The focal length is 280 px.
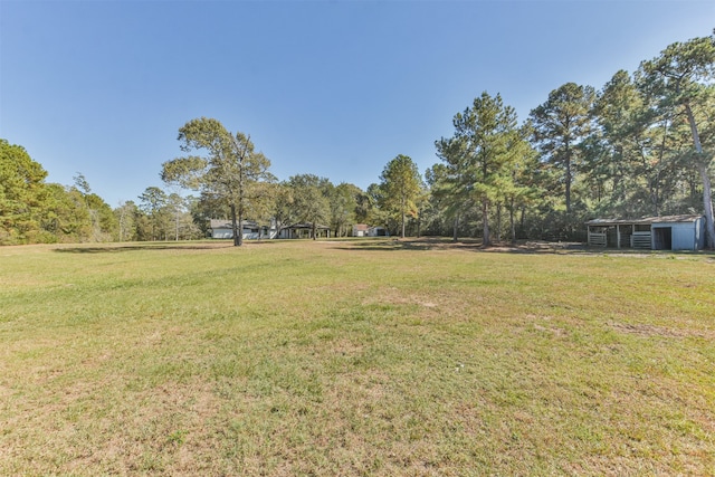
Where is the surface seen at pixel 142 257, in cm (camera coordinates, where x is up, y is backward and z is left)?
(-115, -1670, 1304)

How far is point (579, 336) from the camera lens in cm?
445

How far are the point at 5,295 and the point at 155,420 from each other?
28.1 ft

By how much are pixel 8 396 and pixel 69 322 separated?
2.92 meters

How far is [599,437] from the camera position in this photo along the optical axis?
2363 mm

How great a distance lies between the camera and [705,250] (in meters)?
17.7

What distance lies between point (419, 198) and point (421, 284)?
35.9m

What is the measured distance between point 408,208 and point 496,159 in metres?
18.7

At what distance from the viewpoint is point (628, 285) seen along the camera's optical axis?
777 centimetres

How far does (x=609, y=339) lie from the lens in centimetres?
432

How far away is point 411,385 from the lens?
3184 mm

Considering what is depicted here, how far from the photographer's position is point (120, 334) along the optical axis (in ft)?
15.7

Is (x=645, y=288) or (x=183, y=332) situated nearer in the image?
(x=183, y=332)

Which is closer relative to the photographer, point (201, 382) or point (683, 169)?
point (201, 382)

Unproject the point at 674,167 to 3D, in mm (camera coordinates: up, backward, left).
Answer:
(5703, -21969, -25262)

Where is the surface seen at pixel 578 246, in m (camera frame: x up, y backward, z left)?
(-0.68, -24.00, -19.23)

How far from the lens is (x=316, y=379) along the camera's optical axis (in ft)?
11.0

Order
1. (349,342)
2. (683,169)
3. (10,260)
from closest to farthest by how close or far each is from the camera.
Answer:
(349,342)
(10,260)
(683,169)

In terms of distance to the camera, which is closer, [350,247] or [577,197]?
[350,247]

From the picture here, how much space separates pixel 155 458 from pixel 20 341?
178 inches

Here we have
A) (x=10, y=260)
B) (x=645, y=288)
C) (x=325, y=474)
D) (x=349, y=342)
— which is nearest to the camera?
(x=325, y=474)

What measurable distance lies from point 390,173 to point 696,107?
27.7m

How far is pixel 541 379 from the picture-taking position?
10.7 ft
